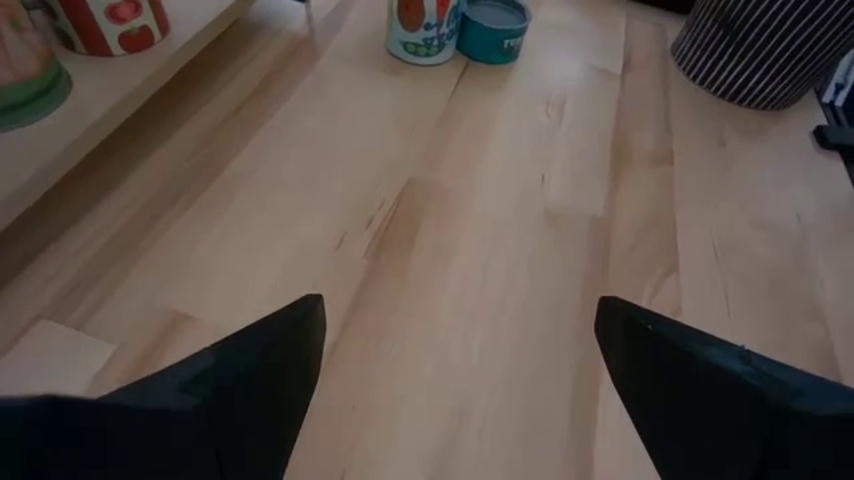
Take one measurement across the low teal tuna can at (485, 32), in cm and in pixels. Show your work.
Real span ≈ 5.5 cm
Edges: (461, 32), (525, 32)
Apparent span = 525 − 461 = 64 px
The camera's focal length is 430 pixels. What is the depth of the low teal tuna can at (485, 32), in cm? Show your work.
Depth = focal length × real span ÷ apparent span = 430 × 5.5 ÷ 64 = 37.0 cm
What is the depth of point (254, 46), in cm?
36.0
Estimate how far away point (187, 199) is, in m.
0.263
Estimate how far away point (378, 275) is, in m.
0.251
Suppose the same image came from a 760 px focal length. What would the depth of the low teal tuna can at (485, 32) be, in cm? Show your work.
Depth = focal length × real span ÷ apparent span = 760 × 5.5 ÷ 64 = 65.3 cm
